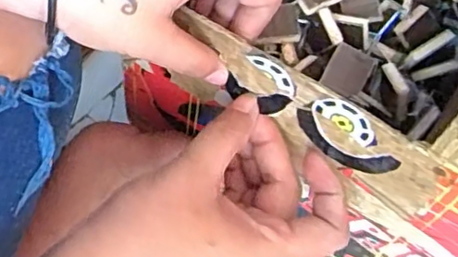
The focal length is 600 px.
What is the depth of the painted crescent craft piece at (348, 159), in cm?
27.2
